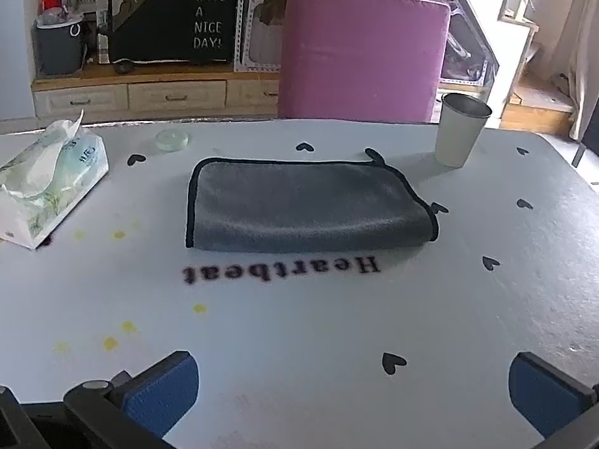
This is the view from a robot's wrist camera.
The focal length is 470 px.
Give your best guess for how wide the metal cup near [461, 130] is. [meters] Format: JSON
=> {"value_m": 0.067}
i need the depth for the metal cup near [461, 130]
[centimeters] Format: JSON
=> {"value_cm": 70.7}
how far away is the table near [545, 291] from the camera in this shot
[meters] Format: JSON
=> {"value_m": 0.567}
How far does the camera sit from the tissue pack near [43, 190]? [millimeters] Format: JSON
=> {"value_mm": 453}
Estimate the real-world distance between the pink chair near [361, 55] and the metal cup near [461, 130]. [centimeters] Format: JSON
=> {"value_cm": 143.9}
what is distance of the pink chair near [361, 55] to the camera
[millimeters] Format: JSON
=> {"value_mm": 1976}
